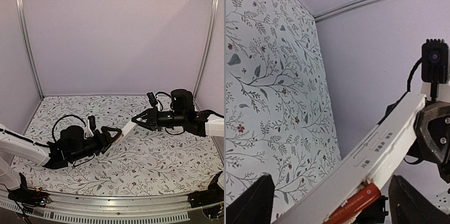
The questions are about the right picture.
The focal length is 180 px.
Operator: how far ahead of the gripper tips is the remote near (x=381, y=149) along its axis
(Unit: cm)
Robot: The axial distance from the jaws to the remote near (x=381, y=149) is 2.0 cm.
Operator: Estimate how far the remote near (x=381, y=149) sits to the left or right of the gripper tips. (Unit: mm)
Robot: Compared with the fingertips, the remote near (x=381, y=149) sits off to the side by 30 mm to the right.
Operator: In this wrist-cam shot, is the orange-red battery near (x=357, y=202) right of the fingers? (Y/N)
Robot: Y
